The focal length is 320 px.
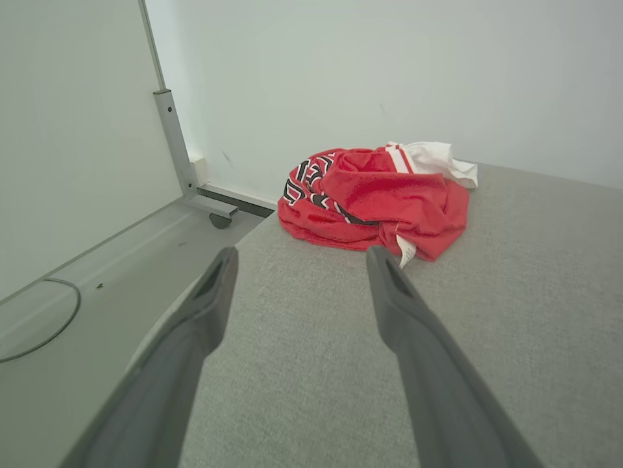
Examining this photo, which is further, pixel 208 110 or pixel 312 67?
pixel 208 110

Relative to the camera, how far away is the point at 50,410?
0.480 meters

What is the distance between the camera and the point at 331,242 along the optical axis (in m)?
0.314

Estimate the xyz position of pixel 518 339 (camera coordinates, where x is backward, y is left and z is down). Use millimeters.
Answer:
(-217, -143, 73)

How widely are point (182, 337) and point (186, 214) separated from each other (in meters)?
1.029

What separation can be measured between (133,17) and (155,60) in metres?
0.098

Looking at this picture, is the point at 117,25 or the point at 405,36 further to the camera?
the point at 117,25

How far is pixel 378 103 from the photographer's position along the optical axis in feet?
2.186

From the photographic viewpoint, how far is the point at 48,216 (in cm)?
64.0

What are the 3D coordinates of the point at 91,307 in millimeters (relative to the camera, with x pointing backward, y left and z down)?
(-683, 505, 169)

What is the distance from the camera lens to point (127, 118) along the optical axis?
2.479ft

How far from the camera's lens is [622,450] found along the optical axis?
0.163 m

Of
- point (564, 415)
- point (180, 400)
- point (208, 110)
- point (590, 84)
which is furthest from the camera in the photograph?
point (208, 110)

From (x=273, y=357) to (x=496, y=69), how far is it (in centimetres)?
60.3

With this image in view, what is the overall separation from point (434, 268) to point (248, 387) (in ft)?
0.592

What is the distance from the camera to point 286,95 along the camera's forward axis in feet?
2.479

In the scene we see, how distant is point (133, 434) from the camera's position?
2.04 inches

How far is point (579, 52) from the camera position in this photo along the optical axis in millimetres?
489

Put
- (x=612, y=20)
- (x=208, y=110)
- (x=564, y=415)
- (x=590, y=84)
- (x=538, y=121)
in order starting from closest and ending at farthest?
(x=564, y=415) → (x=612, y=20) → (x=590, y=84) → (x=538, y=121) → (x=208, y=110)

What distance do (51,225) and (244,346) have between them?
0.673m

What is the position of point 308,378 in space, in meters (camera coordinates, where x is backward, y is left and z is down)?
(-0.205, 0.002, 0.096)

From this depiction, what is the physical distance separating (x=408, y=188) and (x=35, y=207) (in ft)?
2.417

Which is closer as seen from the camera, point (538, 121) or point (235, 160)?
point (538, 121)
